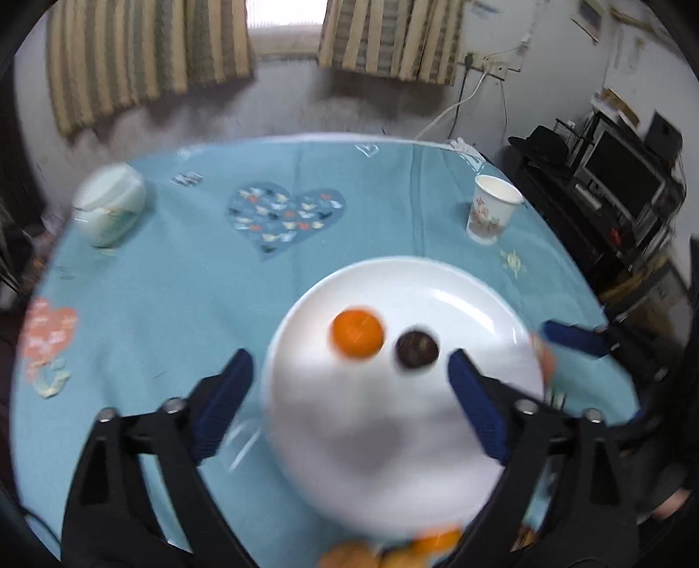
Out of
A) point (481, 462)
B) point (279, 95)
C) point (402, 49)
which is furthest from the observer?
point (279, 95)

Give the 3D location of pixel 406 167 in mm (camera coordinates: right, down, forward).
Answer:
(103, -197, 449)

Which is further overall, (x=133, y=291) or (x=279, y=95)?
(x=279, y=95)

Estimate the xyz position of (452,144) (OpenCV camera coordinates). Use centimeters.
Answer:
(24.4, -31.3, 54.6)

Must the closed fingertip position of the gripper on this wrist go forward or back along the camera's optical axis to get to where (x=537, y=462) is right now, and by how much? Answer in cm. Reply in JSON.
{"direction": "back", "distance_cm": 8.7}

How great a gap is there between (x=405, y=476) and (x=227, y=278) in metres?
0.26

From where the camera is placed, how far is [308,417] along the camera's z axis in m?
0.19

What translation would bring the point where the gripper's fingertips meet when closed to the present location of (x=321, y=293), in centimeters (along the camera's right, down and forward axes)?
(-2.5, -2.0, 11.1)

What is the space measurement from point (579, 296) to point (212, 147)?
2.313ft

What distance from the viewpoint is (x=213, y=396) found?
77mm

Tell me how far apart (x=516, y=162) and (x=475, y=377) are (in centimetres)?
134.4

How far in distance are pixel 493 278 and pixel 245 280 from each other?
0.30m

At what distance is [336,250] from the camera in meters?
0.32

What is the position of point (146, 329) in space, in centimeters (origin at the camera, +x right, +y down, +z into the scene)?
(-21.6, 5.6, 22.3)

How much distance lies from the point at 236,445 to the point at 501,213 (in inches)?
15.40

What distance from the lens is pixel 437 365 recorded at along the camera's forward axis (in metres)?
0.24

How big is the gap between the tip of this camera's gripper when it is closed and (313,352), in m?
0.10

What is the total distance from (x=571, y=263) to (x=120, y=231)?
71.0 cm

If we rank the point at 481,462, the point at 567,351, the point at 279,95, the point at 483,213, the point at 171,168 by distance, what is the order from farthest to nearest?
the point at 279,95, the point at 171,168, the point at 483,213, the point at 567,351, the point at 481,462

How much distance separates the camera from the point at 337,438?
0.19m

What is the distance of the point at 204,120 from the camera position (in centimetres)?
74.9

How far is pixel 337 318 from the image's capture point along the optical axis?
0.716 feet

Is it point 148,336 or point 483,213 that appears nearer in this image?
point 148,336

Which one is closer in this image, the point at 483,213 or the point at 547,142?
the point at 483,213

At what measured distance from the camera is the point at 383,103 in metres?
0.85

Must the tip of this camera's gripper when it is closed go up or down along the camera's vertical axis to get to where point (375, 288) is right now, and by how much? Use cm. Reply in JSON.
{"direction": "up", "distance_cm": 2.4}

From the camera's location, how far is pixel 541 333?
260 millimetres
